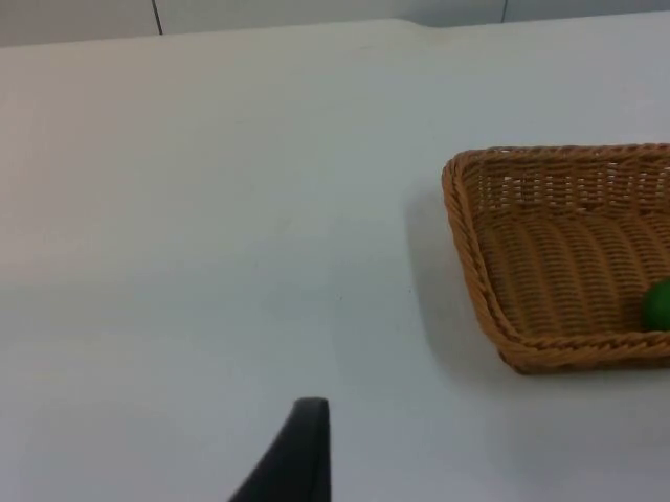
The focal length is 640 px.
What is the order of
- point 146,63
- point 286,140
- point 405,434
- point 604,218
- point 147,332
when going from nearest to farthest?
1. point 405,434
2. point 147,332
3. point 604,218
4. point 286,140
5. point 146,63

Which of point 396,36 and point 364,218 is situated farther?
point 396,36

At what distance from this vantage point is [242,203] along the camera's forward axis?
1.830 ft

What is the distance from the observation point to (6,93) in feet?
2.186

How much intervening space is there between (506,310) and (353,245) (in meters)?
0.133

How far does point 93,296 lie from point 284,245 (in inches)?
5.93

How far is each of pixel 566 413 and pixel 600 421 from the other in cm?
2.1

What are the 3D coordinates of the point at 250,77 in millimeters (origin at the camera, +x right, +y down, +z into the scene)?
(-94, -197, 686)

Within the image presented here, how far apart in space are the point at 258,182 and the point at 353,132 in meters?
0.113

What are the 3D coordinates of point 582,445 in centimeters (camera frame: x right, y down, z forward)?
(15.4, 11.6, 41.1)

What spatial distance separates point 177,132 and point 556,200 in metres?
0.356

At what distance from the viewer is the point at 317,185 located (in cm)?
57.3

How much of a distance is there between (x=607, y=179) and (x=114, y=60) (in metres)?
0.521

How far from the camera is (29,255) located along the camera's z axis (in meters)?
0.517

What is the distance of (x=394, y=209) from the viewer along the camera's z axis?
21.75 inches

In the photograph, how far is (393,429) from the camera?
1.370ft

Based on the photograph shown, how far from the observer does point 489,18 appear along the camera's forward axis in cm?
79.5

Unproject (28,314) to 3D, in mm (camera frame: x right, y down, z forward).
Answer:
(-229, 38, 479)

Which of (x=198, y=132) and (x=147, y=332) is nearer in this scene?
(x=147, y=332)

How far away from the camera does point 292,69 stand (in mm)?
697

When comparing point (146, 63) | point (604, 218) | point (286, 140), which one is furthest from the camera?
point (146, 63)

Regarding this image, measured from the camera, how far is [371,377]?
1.454 feet

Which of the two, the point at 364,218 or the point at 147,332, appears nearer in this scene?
the point at 147,332
